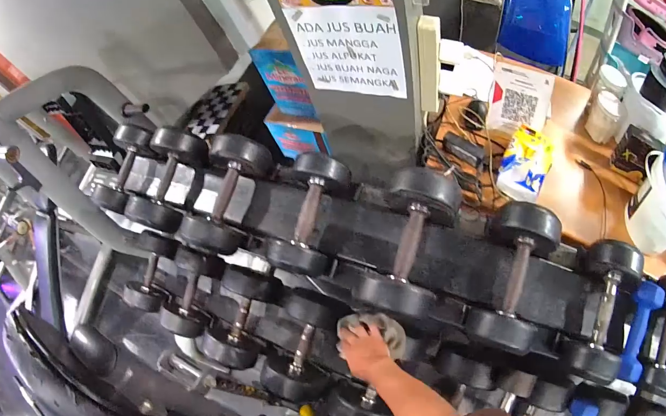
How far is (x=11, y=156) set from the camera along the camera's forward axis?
0.534 m

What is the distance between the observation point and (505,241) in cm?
58.4

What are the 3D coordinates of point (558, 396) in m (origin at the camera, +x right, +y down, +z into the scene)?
(0.545, 0.406, 0.548)

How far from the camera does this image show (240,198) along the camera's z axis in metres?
0.776

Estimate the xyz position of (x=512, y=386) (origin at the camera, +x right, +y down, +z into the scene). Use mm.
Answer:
(400, 361, 563)

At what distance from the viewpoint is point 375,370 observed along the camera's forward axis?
1.816 feet

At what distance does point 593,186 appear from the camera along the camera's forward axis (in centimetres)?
67.4

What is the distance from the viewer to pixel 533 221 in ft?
1.619

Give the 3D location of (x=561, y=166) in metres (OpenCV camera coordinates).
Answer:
(0.589, -0.129, 0.707)

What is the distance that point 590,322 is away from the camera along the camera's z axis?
0.470 metres

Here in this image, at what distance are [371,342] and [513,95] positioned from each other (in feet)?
2.176

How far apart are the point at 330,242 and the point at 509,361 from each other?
47.8cm

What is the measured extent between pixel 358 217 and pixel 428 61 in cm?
37.2

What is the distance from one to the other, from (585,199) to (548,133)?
20.6 cm

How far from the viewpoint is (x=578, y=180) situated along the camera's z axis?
0.688m

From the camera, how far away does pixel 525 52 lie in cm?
143.0

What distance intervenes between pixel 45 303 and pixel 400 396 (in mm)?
2134
